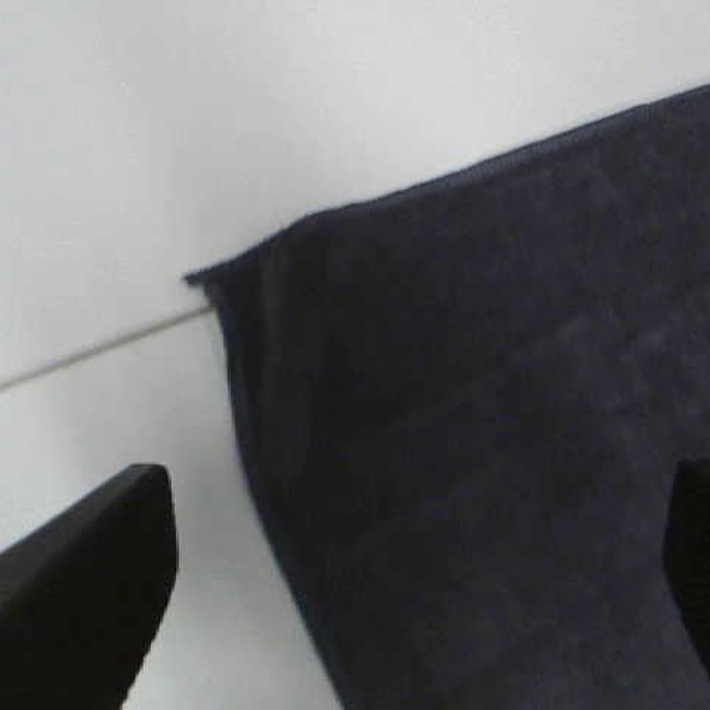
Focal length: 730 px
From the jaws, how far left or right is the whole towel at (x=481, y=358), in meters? 0.023 to the right
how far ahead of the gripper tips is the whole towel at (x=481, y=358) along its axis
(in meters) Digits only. 0.131
